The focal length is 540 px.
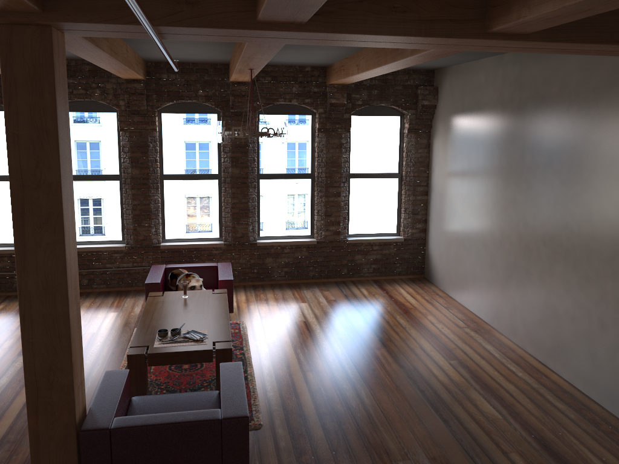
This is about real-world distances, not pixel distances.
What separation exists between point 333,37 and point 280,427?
3.17m

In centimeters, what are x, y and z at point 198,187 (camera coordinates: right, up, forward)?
(-172, 30, 828)

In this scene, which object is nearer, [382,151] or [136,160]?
[136,160]

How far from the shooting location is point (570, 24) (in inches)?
139

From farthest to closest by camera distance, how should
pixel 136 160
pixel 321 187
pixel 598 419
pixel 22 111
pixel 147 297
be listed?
pixel 321 187 → pixel 136 160 → pixel 147 297 → pixel 598 419 → pixel 22 111

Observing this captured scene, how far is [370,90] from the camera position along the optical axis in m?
8.31

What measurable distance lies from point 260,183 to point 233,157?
2.07ft

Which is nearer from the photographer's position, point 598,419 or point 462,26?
point 462,26

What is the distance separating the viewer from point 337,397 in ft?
16.4

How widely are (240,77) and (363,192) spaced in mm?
2925

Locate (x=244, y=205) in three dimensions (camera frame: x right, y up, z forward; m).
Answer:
(-1.01, 0.02, 8.28)

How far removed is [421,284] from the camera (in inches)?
339

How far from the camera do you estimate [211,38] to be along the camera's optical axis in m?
3.55

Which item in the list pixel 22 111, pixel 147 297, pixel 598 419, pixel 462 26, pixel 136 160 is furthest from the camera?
pixel 136 160

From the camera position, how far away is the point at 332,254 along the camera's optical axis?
8.66m

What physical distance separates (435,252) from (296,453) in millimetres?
5008

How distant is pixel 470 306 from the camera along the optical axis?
740 centimetres

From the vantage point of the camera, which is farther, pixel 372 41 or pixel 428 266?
pixel 428 266

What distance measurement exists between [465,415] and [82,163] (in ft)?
20.5

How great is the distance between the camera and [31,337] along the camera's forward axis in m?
3.35

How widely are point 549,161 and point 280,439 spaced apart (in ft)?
12.6

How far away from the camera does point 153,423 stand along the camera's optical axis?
11.4 ft

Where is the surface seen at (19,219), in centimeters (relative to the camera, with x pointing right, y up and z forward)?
(-175, -7, 323)
